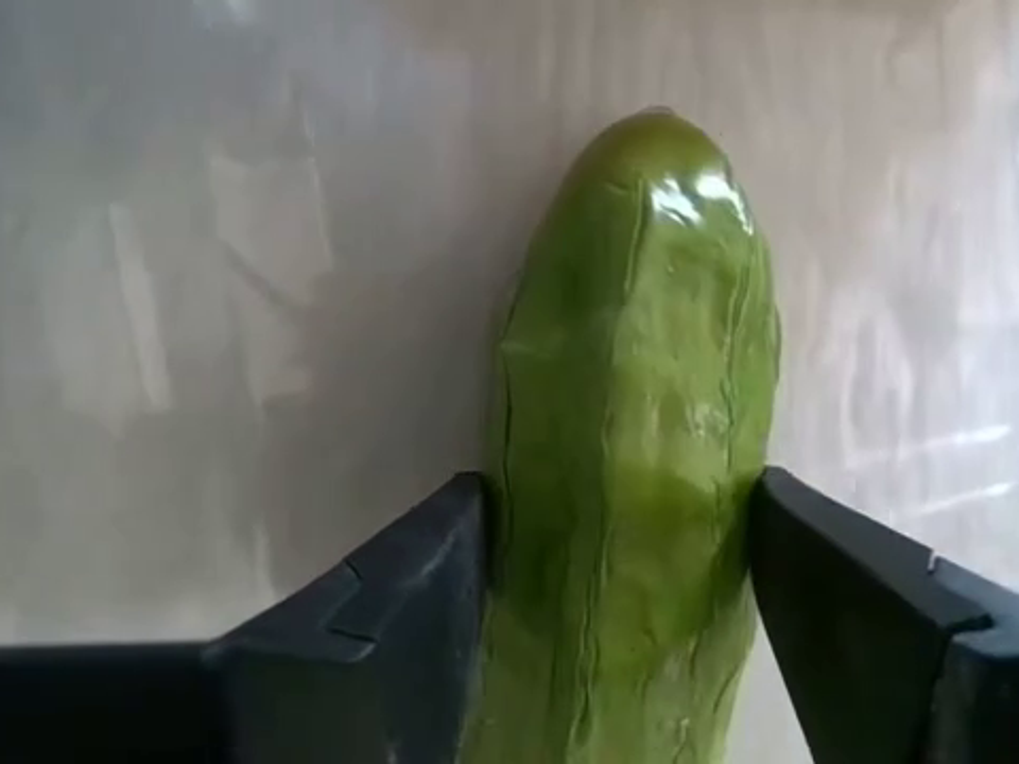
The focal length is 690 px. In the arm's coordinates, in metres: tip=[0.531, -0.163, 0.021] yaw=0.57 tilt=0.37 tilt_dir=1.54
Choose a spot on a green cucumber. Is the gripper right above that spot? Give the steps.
Green cucumber: pixel (627, 383)
Going straight down, the gripper lands at: (626, 501)
Offset right in the picture ~ -0.006 m
Offset up in the picture ~ 0.020 m
Picture right, in the arm's axes = (cos(yaw), sin(yaw)) = (cos(0.57), sin(0.57)) = (0.842, 0.540)
Picture up, in the arm's axes = (-sin(yaw), cos(yaw)) = (-0.540, 0.842)
Move = offset right * picture right + offset up * picture up = -0.006 * (0.842, 0.540) + 0.020 * (-0.540, 0.842) = (-0.016, 0.014) m
Target = tip + move = (0.531, -0.163) + (-0.016, 0.014) = (0.515, -0.149) m
Distance to move = sqrt((-0.016)**2 + 0.014**2) = 0.021 m
Lined up (within 0.02 m)? 0.021 >= 0.02, so no
